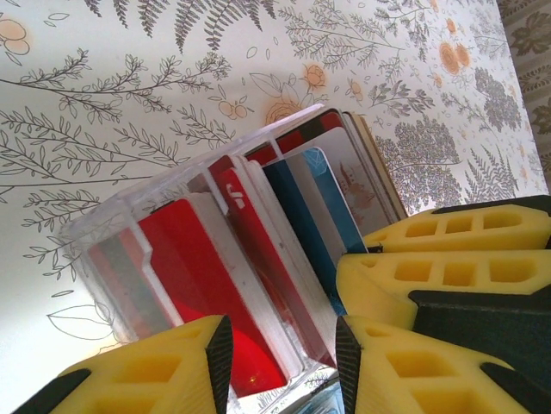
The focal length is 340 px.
1. What's the 3D distance the spot at column 318, row 33 to the credit cards at column 194, row 259?
8.9in
2. How far away does the credit cards at column 194, row 259 sit from the point where this was shot?
4.6in
3. distance from camera to the spot at column 286, row 236?
4.7in
4. Compute the depth of the spot at column 318, row 33 in camera coordinates.
10.5in
5. Which is further into the scene, the spot at column 9, row 125 or the spot at column 258, row 343?
The spot at column 9, row 125
6. Estimate how far from the lens the spot at column 286, row 316 is.
4.8in
7. Between the spot at column 379, row 24 and the spot at column 286, row 236, what's the distance?
11.5in
